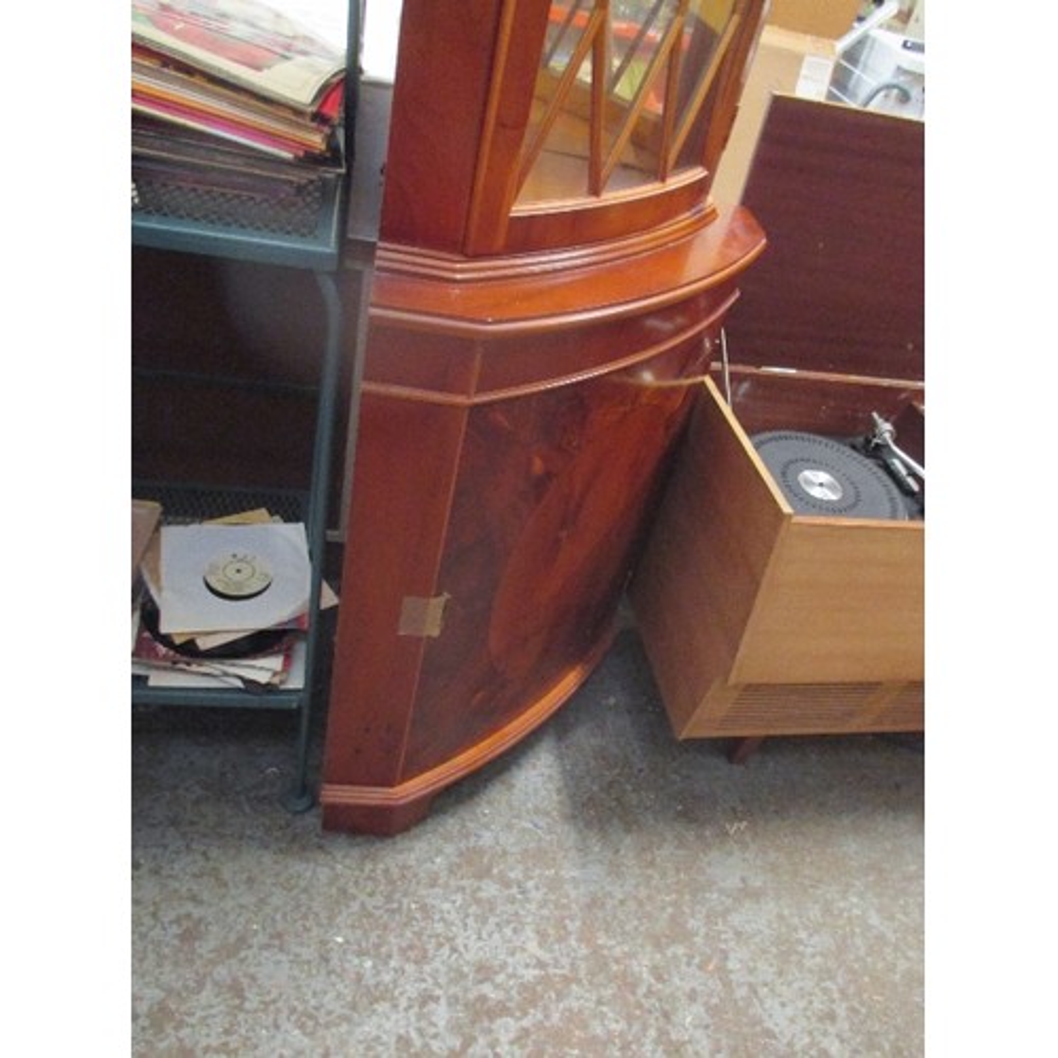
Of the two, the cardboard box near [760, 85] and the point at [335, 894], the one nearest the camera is the point at [335, 894].
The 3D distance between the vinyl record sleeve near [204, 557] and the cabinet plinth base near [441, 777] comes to 0.40 m.
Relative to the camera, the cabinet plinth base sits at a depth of 1.58 m.
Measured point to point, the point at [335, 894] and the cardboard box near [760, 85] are 1.29 m apart.
